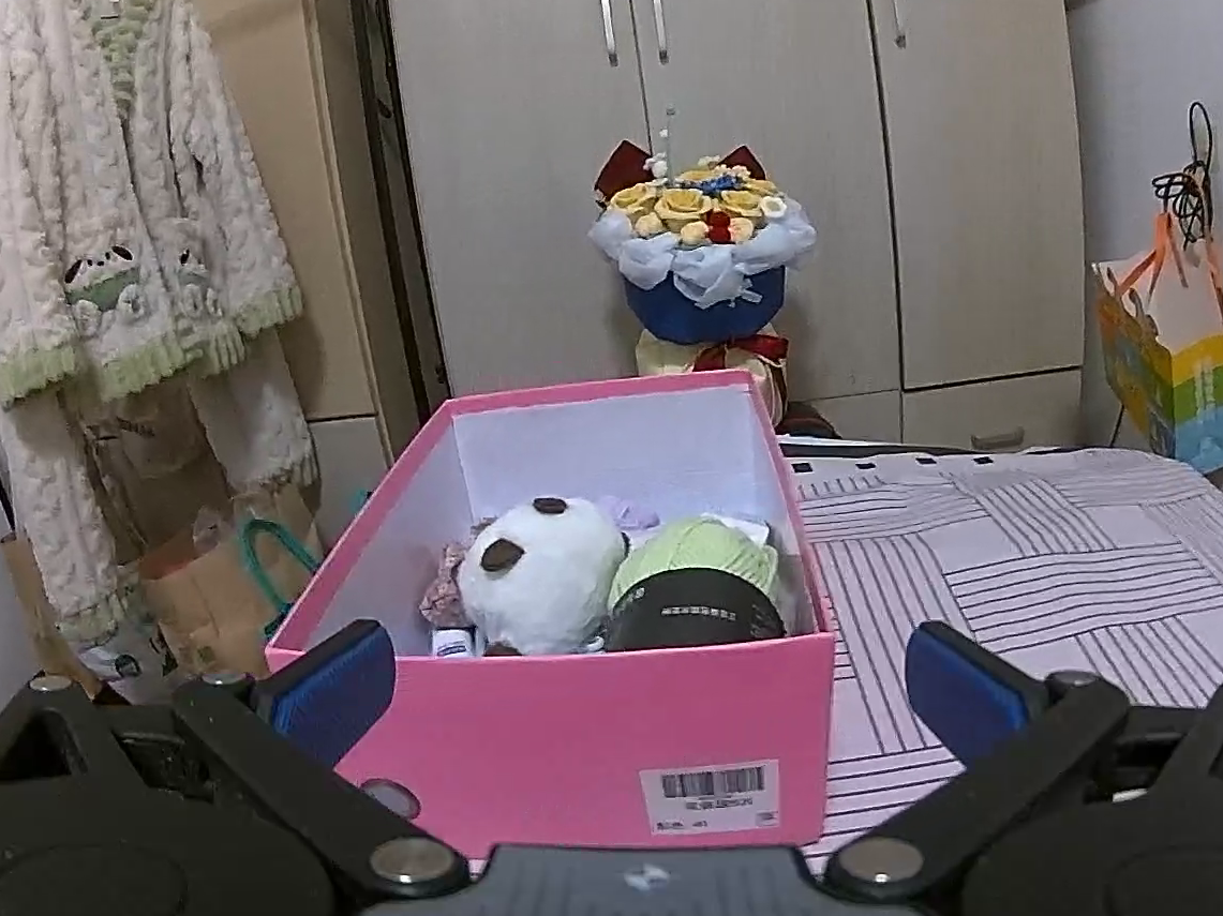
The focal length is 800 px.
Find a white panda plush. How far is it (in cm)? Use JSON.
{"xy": [539, 571], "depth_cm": 35.3}
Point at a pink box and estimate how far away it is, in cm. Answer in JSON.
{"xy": [510, 750], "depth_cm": 26.9}
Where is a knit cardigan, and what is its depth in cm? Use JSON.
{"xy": [123, 242], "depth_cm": 87.3}
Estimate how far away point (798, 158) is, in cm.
110.9
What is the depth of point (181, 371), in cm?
102.0
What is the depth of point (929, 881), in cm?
5.6
